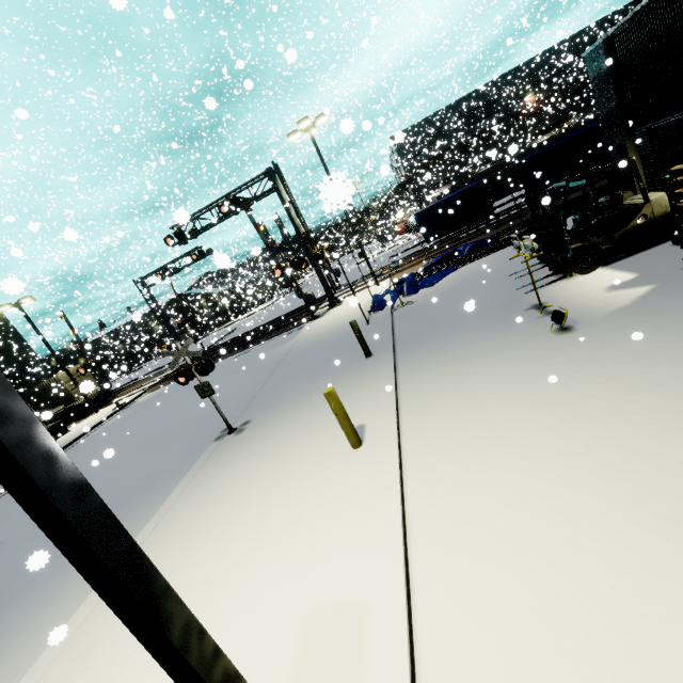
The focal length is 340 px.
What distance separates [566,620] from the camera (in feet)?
8.71

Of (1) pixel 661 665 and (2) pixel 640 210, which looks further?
(2) pixel 640 210

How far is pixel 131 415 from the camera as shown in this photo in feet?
67.8

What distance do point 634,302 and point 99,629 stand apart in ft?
33.3

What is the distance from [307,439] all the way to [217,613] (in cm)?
330

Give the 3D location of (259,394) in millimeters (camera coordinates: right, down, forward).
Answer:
(-2759, 1785, 11539)

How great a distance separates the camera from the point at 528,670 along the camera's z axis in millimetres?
2500

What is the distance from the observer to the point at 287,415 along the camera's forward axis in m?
8.66

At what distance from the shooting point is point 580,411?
4.55m

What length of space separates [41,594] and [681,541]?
33.2ft

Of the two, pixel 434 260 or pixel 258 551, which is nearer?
pixel 258 551

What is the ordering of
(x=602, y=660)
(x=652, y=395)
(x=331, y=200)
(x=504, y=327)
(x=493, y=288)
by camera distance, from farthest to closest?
(x=493, y=288)
(x=504, y=327)
(x=652, y=395)
(x=602, y=660)
(x=331, y=200)

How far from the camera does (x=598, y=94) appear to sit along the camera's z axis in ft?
32.7

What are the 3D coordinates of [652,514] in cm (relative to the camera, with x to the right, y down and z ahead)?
(278, 155, 305)

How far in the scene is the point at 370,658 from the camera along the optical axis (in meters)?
2.87

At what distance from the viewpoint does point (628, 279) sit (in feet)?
24.3

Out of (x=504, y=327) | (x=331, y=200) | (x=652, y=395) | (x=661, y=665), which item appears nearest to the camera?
(x=331, y=200)

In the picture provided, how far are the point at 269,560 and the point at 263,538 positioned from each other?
499 mm

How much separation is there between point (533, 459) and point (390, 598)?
2322mm

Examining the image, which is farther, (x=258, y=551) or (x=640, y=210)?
(x=640, y=210)

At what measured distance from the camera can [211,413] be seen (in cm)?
1310

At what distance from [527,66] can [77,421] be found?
7120 cm

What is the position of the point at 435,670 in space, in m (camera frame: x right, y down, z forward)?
(0.76, 2.64, 2.74)
